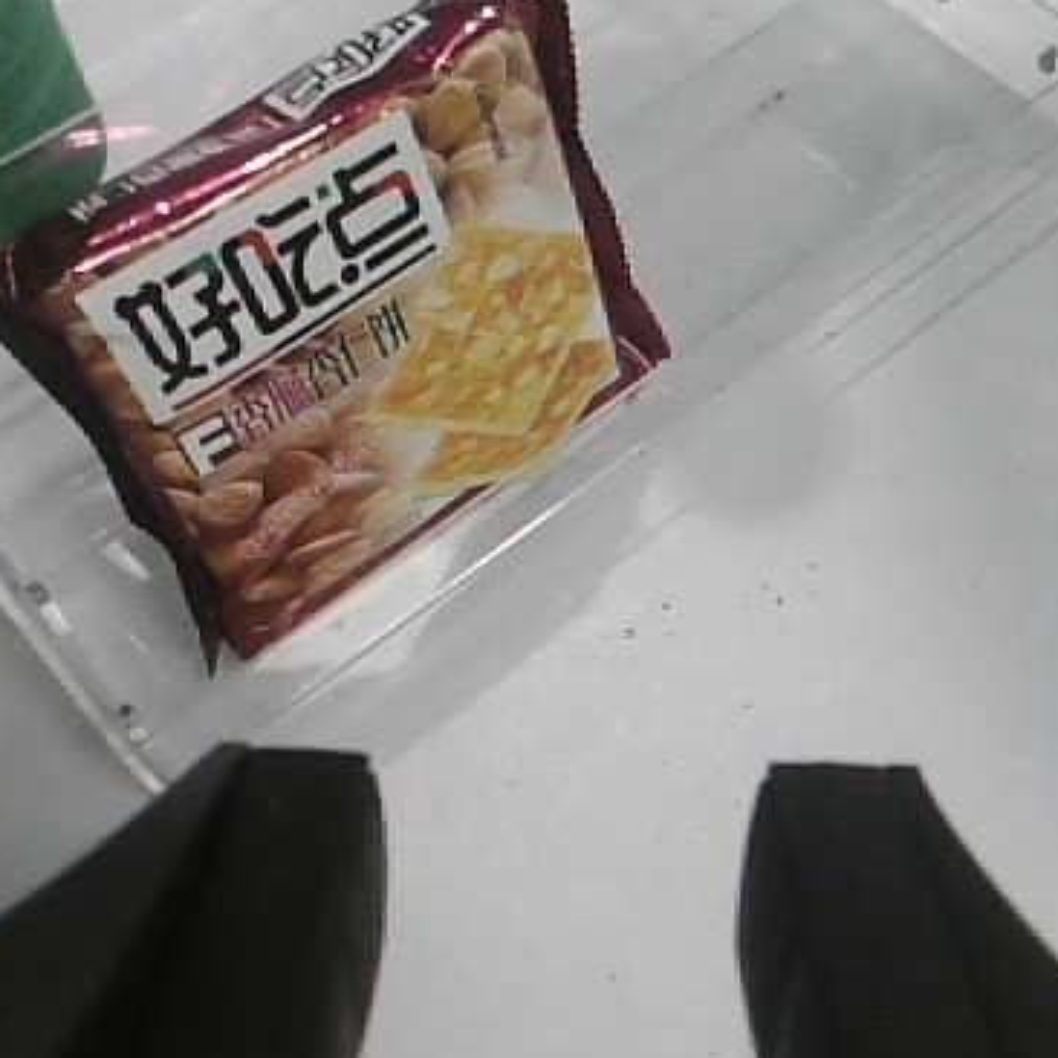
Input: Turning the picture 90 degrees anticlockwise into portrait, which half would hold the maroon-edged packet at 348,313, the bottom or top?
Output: Bottom.
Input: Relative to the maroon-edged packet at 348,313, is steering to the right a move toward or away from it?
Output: Away from.
